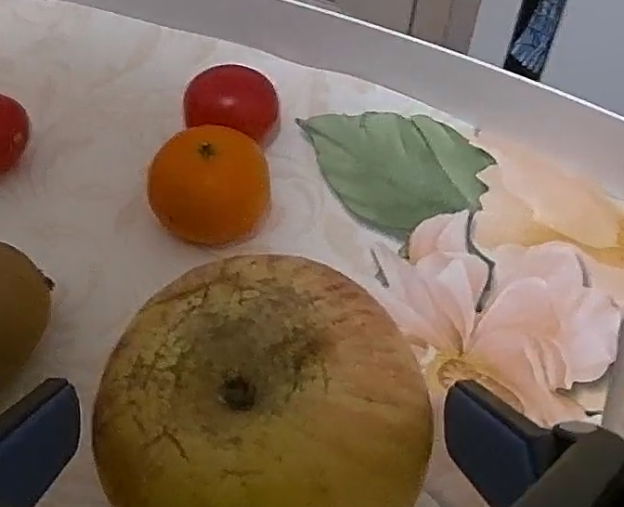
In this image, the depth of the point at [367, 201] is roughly 233 mm.
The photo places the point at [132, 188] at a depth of 232 mm.
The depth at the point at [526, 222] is 226 mm.
